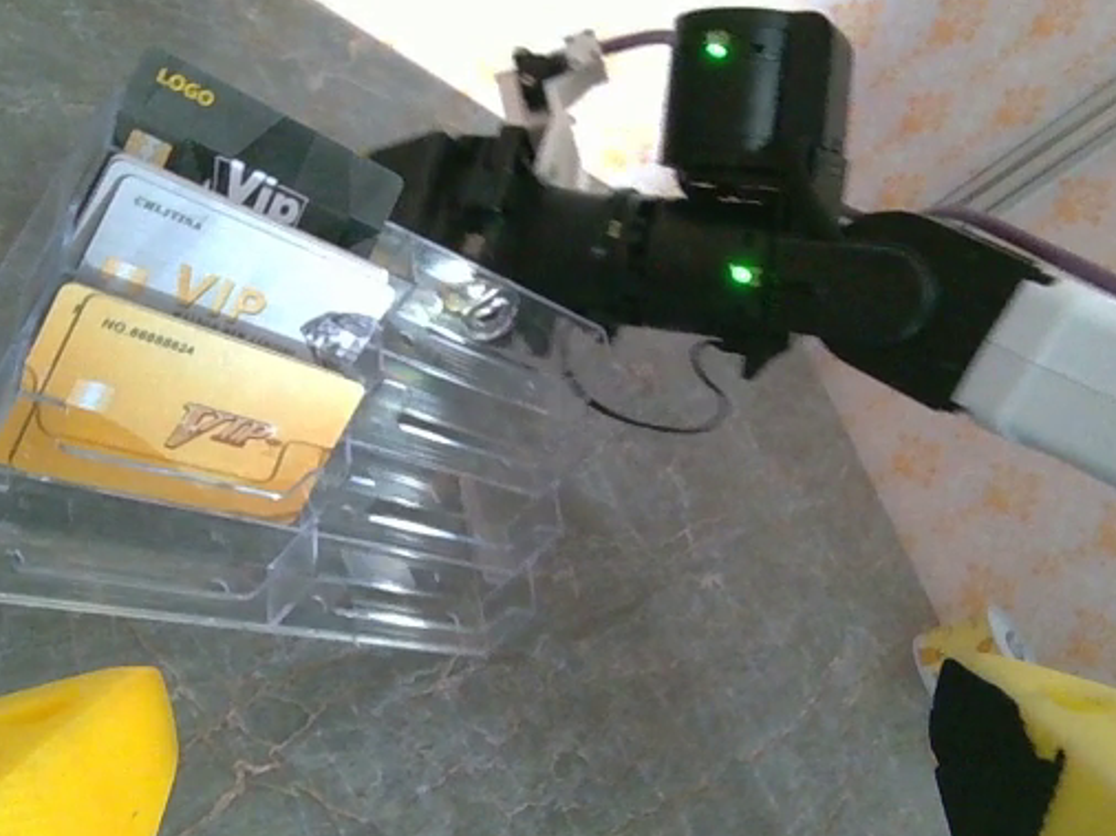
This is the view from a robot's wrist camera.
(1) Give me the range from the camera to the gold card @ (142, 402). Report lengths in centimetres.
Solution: 24.0 cm.
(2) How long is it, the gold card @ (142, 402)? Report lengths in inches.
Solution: 3.5 in.
